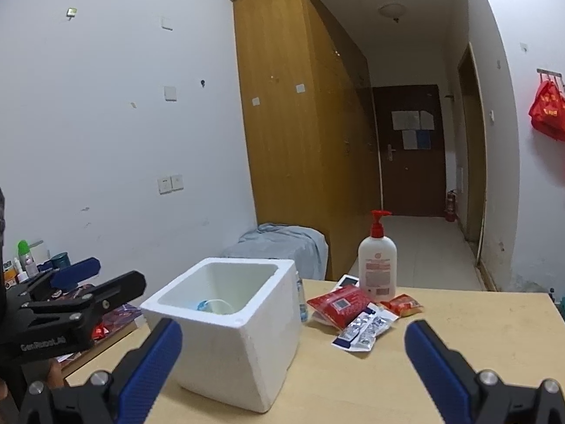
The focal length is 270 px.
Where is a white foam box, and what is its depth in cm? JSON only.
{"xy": [235, 359], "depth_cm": 28.2}
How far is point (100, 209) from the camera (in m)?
0.965
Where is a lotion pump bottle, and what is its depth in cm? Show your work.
Location: (378, 251)
Edges: (358, 255), (397, 255)
Span in the image = 397 - 358 = 39 px
Real span ~ 8.0 cm
Depth = focal length * real span / span in the image = 270 * 8.0 / 39 = 55.4 cm
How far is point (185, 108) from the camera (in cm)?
134.9
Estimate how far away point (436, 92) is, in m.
3.076
